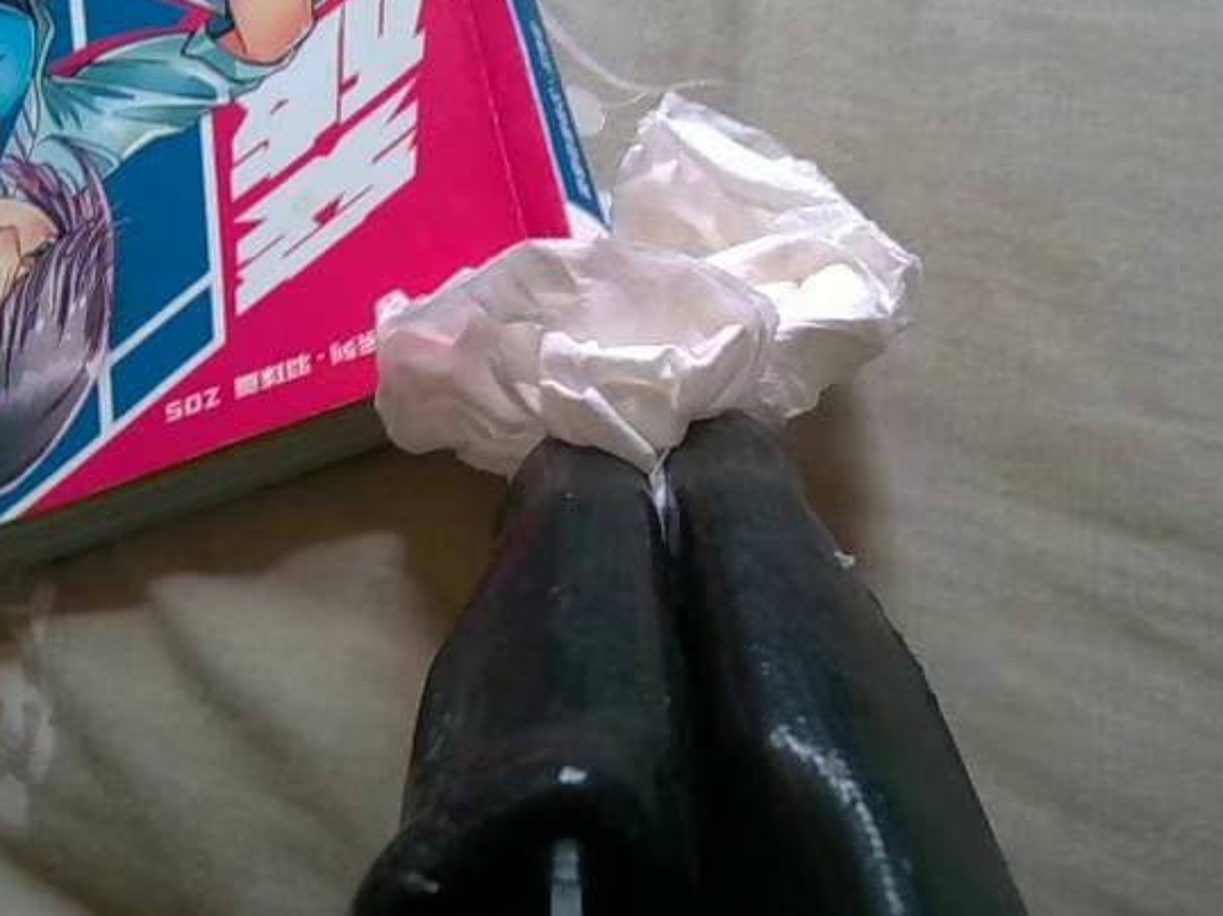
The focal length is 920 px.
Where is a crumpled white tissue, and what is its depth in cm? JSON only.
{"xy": [635, 319], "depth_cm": 10.2}
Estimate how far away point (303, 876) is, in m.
0.118
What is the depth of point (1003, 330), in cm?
11.5
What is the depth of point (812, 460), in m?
0.112
